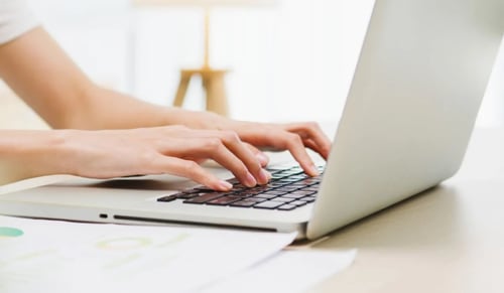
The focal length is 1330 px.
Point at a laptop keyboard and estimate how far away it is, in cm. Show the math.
Pixel: (258, 196)
Edges: (157, 200), (319, 184)
Apparent size = sqrt((319 - 157)^2 + (200 - 184)^2) = 163 px
Real size ≈ 14.0 cm
Depth = focal length * real size / apparent size = 1330 * 14.0 / 163 = 114.2 cm
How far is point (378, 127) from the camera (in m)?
1.058
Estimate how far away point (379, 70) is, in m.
1.015
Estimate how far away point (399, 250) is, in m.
1.045
